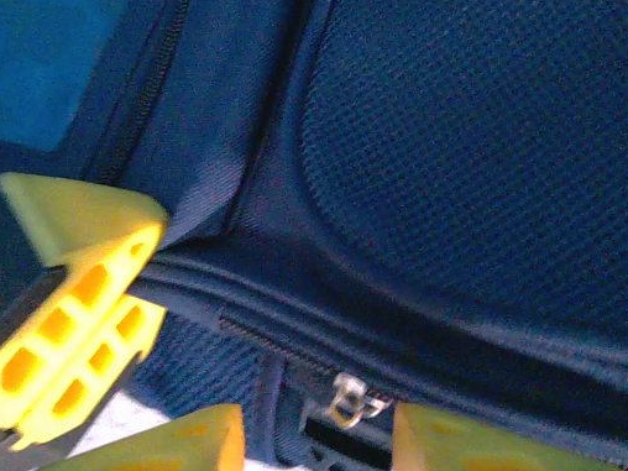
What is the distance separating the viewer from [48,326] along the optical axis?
0.334 feet

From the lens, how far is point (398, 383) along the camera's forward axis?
104mm

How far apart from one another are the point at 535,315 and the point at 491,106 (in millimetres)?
46

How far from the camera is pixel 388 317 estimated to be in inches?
4.20

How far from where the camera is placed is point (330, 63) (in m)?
0.123

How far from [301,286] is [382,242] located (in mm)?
23

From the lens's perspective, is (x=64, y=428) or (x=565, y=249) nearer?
(x=565, y=249)

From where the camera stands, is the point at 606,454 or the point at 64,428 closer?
the point at 606,454

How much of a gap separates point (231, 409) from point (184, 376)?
6.2cm

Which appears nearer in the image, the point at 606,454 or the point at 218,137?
the point at 606,454

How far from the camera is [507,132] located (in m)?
0.104

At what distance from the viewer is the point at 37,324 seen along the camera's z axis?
98 mm

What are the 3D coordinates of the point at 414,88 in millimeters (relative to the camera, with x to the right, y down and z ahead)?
(23, -34, 113)

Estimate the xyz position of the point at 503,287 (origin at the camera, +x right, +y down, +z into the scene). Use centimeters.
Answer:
(3.8, 1.0, 9.6)

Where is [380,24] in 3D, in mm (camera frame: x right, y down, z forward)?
(16, -52, 120)

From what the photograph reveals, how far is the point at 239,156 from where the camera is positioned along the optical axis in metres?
0.129

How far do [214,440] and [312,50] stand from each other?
0.096m

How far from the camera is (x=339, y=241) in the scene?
0.111 m

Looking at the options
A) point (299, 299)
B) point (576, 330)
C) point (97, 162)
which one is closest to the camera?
point (576, 330)

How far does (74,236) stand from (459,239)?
8.2 cm

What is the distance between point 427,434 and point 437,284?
35mm

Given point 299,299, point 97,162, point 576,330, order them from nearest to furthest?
1. point 576,330
2. point 299,299
3. point 97,162

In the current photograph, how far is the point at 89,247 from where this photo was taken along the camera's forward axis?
0.338ft
